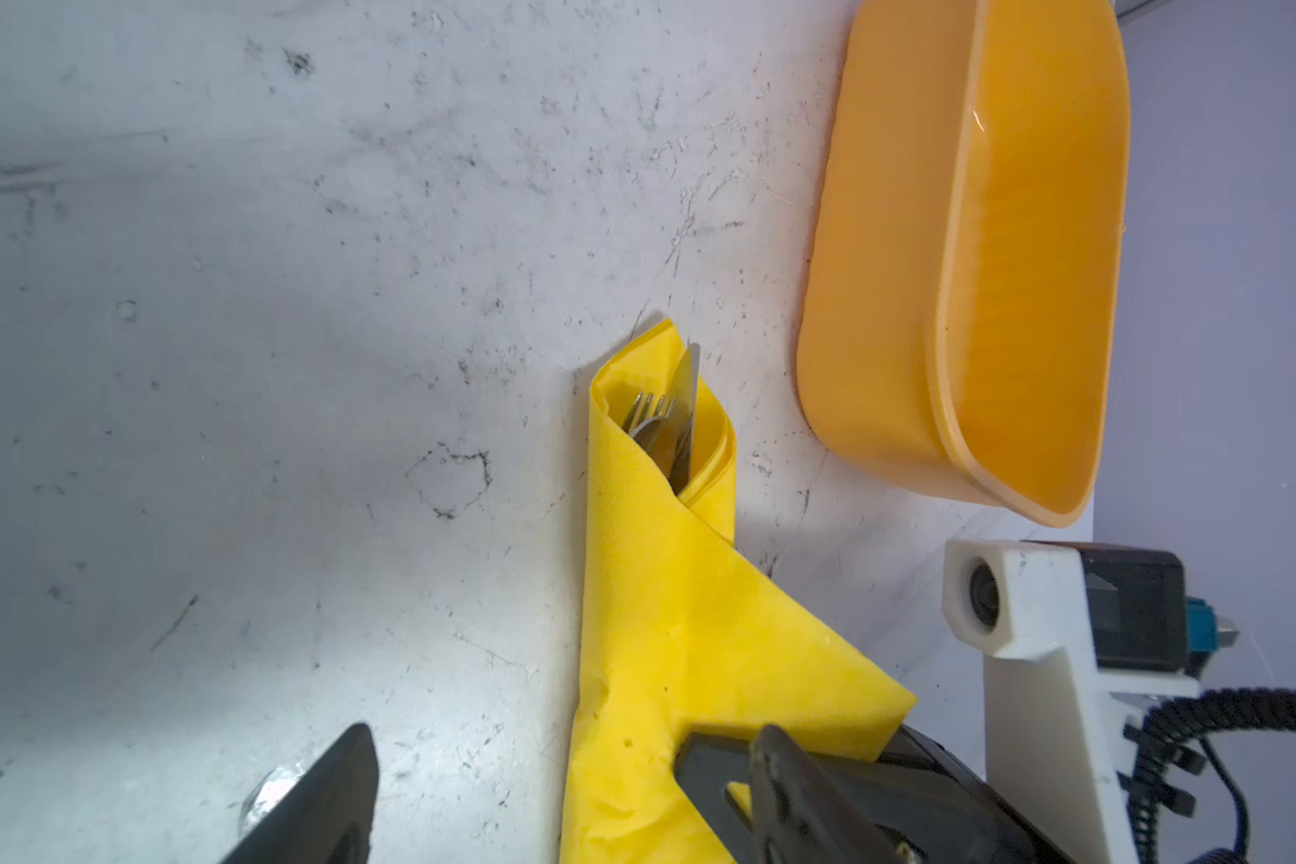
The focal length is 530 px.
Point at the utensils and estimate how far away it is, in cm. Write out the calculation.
Pixel: (666, 419)
Endpoints: (629, 413), (695, 419)
Apparent size = √((695 − 629)² + (419 − 413)²) = 66 px
Actual size ≈ 2.3 cm
Distance = focal length × actual size ÷ apparent size = 530 × 2.3 ÷ 66 = 18.5 cm
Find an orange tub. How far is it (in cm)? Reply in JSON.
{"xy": [966, 282], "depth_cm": 30.6}
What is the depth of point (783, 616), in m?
0.16
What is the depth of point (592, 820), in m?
0.17
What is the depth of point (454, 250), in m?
0.16
